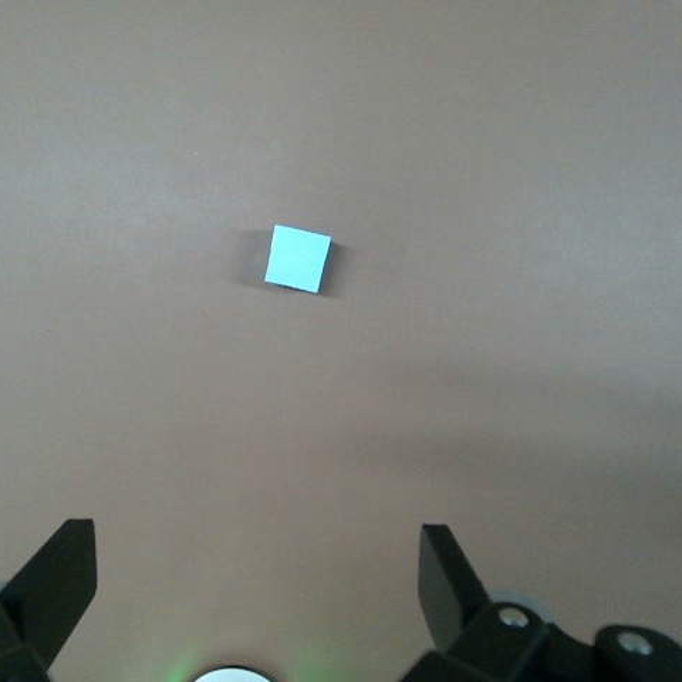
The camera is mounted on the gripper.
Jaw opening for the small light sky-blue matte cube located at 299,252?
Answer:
roughly 0.057 metres
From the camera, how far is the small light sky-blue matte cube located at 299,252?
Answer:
0.570 metres, roughly.
